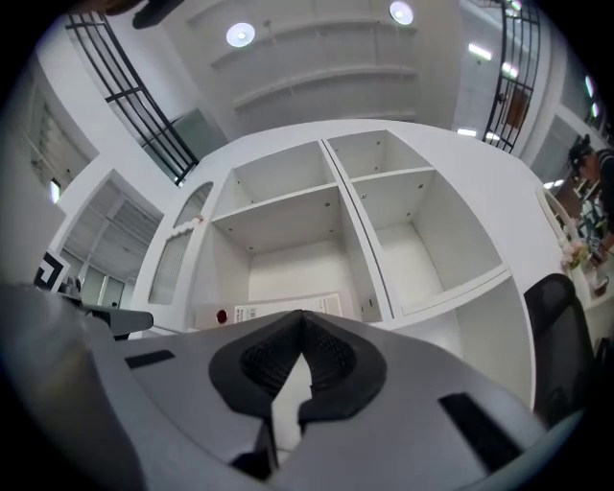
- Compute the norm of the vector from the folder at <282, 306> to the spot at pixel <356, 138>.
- It's about 64.6 cm.
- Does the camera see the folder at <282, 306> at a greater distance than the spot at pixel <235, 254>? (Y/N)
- N
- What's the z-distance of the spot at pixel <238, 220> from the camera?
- Depth: 41.6 cm.
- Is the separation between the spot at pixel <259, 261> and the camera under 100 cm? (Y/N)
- Y
